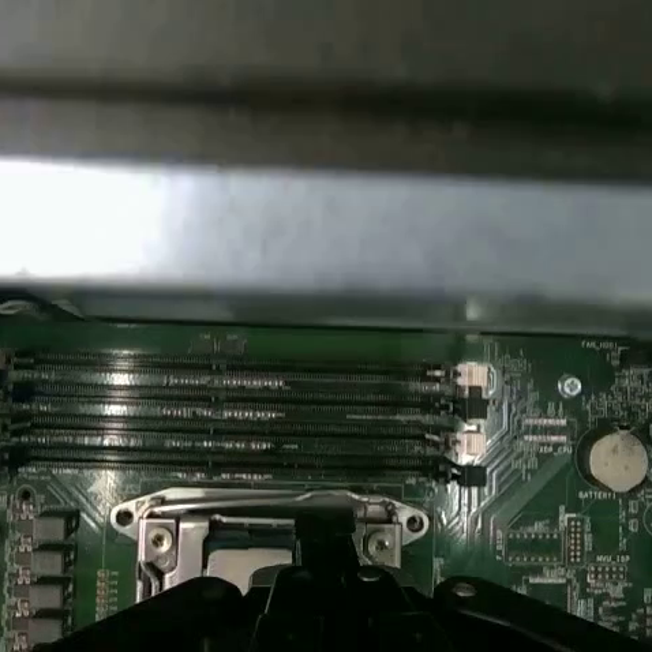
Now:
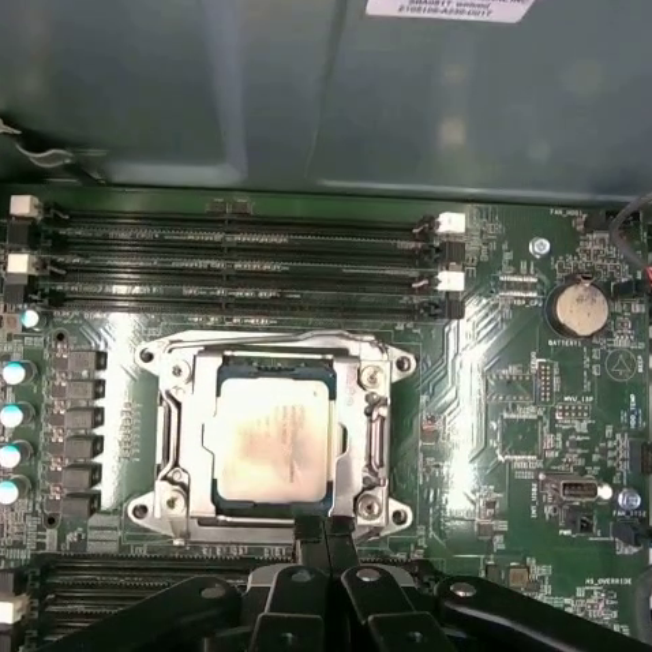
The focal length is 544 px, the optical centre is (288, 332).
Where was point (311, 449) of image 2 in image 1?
hidden
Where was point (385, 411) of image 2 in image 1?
hidden
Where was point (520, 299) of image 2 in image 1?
[547, 445]
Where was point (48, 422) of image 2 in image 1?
[12, 593]
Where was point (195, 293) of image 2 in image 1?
[179, 446]
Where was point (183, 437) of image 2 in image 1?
hidden
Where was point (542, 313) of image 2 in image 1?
[572, 461]
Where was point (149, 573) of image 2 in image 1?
out of view
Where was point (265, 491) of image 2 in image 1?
out of view
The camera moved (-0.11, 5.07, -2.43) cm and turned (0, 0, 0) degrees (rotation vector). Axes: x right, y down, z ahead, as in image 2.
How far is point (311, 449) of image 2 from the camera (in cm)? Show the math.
Match in image 1: hidden, so can't triangulate
Depth by eye ≈ 19.0 cm
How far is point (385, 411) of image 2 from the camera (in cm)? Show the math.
Match in image 1: hidden, so can't triangulate
Depth by eye ≈ 19.3 cm
